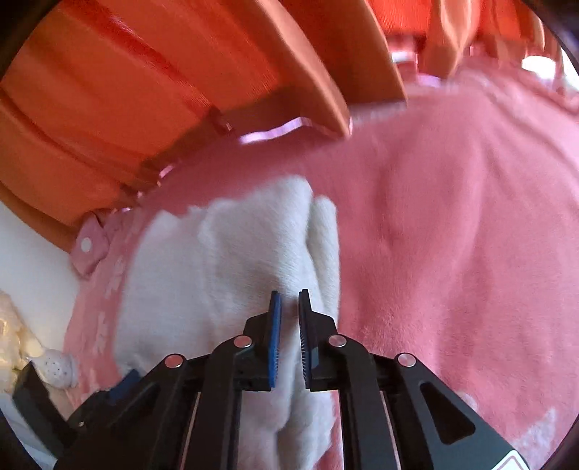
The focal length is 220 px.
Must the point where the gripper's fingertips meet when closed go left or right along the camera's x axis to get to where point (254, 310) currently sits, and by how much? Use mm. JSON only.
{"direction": "left", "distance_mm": 23}

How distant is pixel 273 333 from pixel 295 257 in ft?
0.225

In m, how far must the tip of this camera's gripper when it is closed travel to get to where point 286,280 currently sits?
0.019

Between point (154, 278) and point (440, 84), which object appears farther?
point (440, 84)

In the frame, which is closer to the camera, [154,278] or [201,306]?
[201,306]

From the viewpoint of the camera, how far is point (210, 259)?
179mm

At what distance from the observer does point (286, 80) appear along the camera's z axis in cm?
25.8

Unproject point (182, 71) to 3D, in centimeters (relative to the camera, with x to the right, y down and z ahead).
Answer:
(-17.1, -28.0, 25.0)

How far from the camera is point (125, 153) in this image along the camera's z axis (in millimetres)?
386

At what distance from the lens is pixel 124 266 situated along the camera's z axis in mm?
388

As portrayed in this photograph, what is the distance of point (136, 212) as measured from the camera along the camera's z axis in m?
0.499

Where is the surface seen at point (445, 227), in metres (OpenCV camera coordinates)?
(0.138, -0.015, 0.163)

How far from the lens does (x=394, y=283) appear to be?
6.49 inches

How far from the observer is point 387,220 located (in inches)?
7.55

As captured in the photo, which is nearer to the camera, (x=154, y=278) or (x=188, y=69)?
(x=154, y=278)

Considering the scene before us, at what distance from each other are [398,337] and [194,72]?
0.429 metres

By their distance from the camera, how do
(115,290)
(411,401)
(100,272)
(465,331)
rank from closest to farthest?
(411,401), (465,331), (115,290), (100,272)

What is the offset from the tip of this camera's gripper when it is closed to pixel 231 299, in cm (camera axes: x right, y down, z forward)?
(-4.2, 0.3, 2.6)

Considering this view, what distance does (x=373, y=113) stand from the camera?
0.272 m

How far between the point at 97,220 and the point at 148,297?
1.834ft

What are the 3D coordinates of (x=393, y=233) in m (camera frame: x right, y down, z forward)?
(0.093, -0.011, 0.183)

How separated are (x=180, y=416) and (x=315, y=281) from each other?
12.1 centimetres

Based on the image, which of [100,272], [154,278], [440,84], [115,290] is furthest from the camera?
[100,272]

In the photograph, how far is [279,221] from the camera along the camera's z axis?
0.161m

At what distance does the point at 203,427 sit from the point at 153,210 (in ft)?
1.672

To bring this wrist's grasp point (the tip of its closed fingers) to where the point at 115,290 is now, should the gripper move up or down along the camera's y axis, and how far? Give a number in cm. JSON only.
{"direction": "down", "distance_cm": 5.8}

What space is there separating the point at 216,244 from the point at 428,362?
0.640 feet
